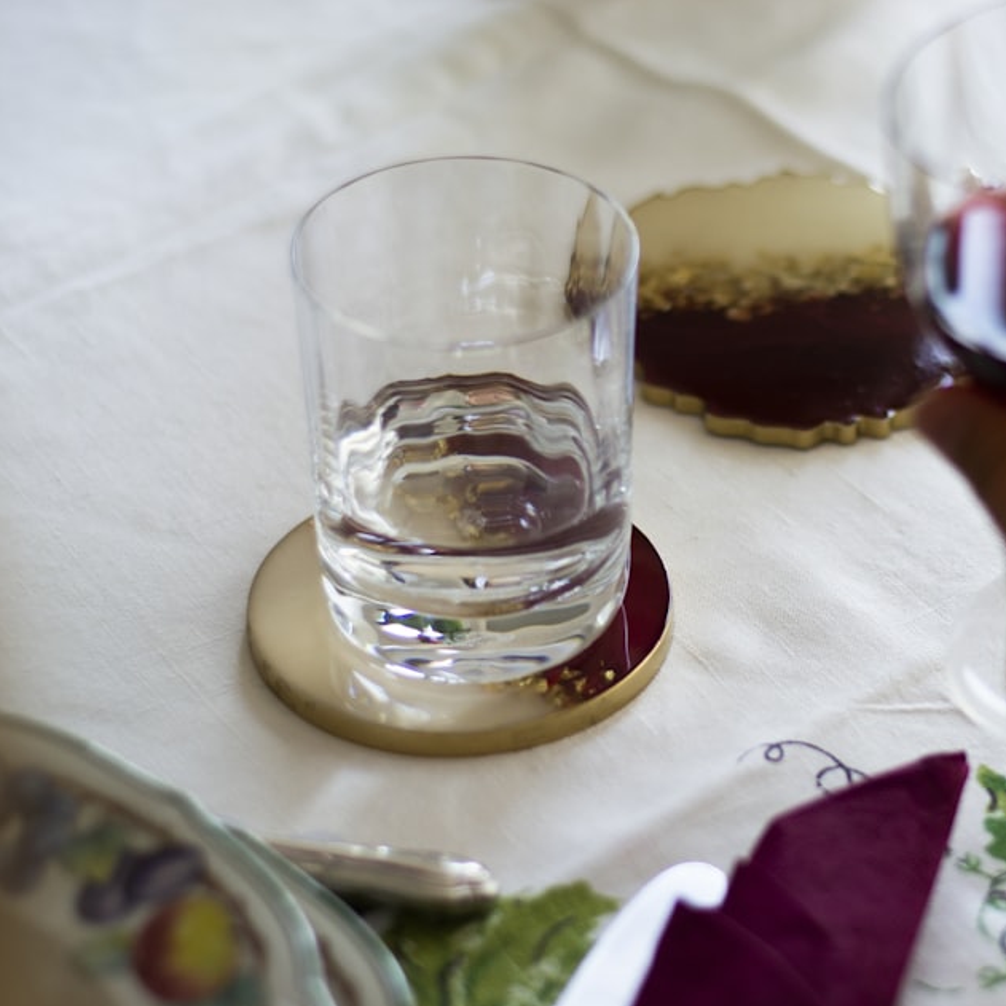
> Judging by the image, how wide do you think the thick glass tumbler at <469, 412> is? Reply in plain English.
I'd say 70 millimeters.
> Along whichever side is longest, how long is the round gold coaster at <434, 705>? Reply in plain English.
close to 88 millimeters
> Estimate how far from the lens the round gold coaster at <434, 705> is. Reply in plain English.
I'd estimate 595 millimeters.
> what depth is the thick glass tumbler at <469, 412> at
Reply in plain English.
That's 609 millimeters.
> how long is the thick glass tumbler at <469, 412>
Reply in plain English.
I'd put the thick glass tumbler at <469, 412> at 114 millimeters.
